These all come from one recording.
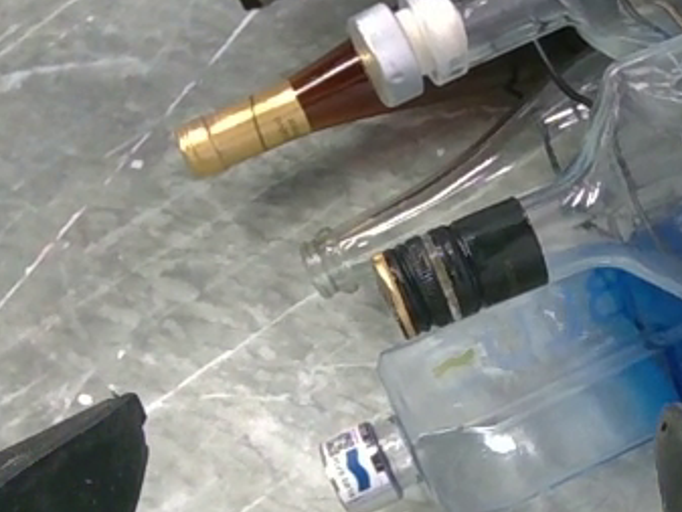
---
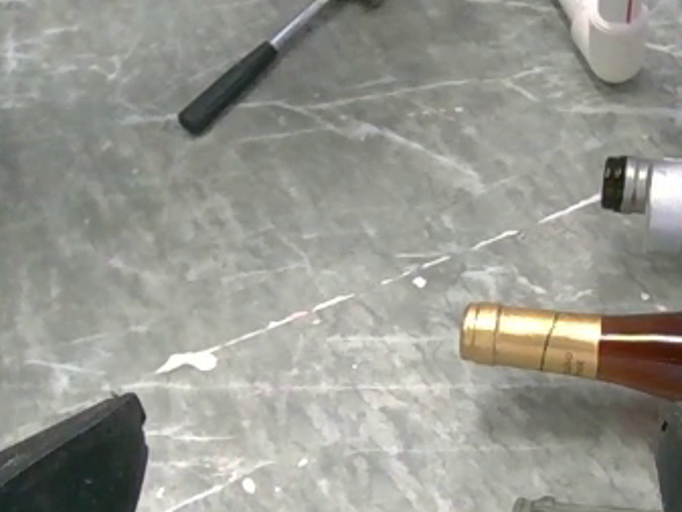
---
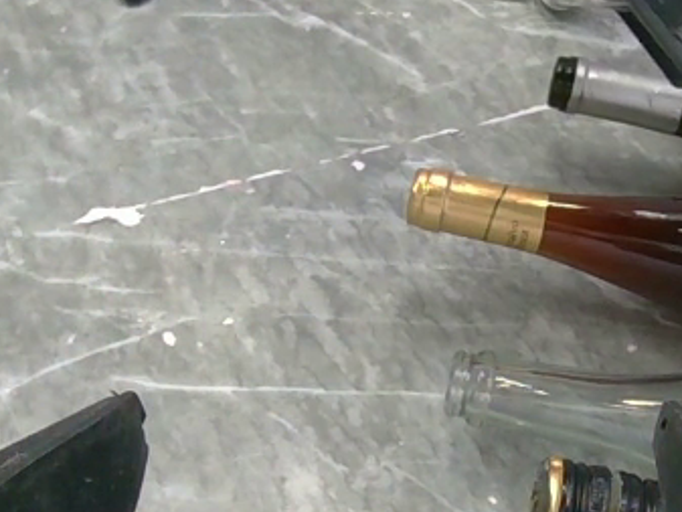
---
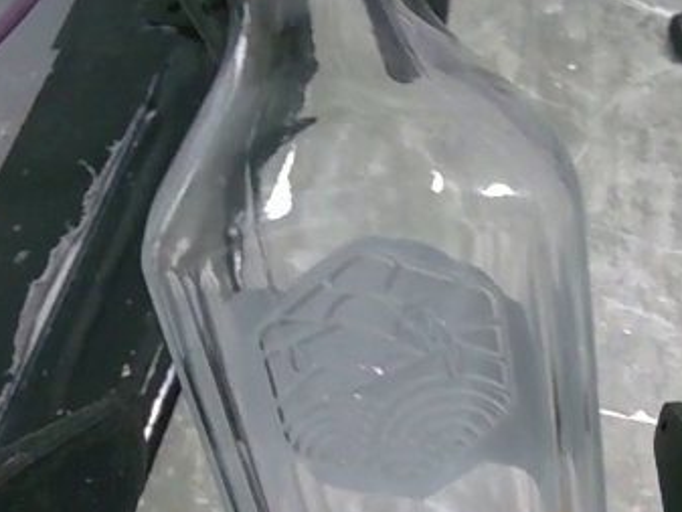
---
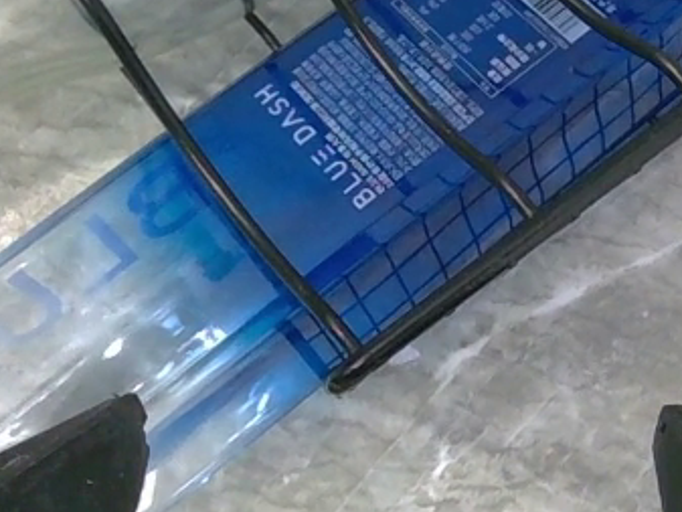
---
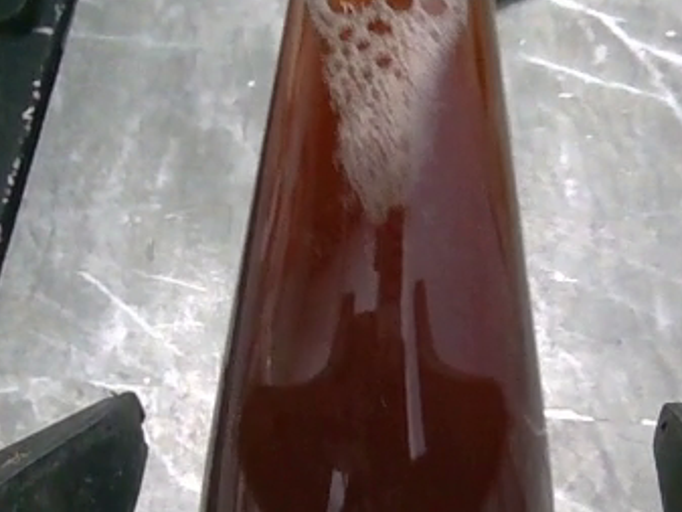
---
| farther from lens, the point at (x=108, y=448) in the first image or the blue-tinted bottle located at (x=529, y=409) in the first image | the blue-tinted bottle located at (x=529, y=409) in the first image |
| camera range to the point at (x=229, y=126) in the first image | 43.9 cm |
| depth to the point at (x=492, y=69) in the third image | 53.6 cm |
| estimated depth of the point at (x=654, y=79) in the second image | 53.5 cm |
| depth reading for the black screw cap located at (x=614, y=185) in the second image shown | 43.1 cm |
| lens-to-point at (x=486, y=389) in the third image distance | 35.5 cm |
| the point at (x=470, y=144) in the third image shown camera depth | 50.1 cm |
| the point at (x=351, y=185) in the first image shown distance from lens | 48.2 cm |
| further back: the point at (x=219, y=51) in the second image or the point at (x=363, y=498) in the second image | the point at (x=219, y=51) in the second image |
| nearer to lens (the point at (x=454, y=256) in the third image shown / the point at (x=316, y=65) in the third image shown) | the point at (x=454, y=256) in the third image shown |
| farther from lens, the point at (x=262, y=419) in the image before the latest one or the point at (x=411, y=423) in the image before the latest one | the point at (x=411, y=423) in the image before the latest one |
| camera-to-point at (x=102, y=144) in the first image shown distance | 54.1 cm |
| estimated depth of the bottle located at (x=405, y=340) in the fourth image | 12.7 cm |
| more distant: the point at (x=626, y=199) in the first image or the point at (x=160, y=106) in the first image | the point at (x=160, y=106) in the first image |
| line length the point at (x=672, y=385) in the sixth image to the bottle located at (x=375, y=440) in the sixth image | 18.1 cm |
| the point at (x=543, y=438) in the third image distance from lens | 39.6 cm |
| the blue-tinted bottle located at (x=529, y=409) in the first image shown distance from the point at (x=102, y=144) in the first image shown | 33.0 cm |
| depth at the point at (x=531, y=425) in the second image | 42.7 cm |
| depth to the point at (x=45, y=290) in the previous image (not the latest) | 21.3 cm |
